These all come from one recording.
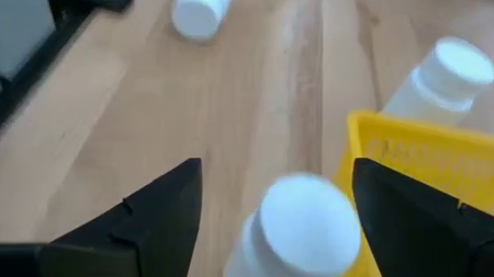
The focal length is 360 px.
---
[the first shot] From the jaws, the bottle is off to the right as seen in the photo.
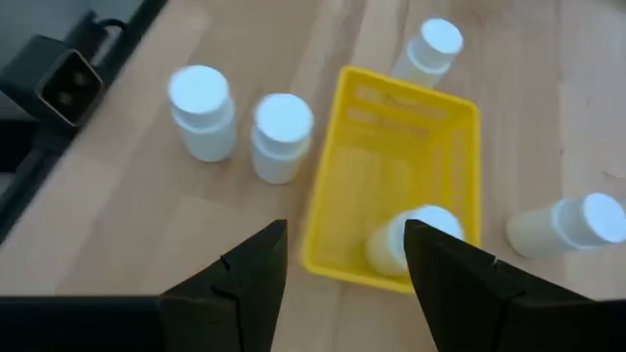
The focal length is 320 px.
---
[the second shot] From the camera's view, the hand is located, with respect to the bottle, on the right.
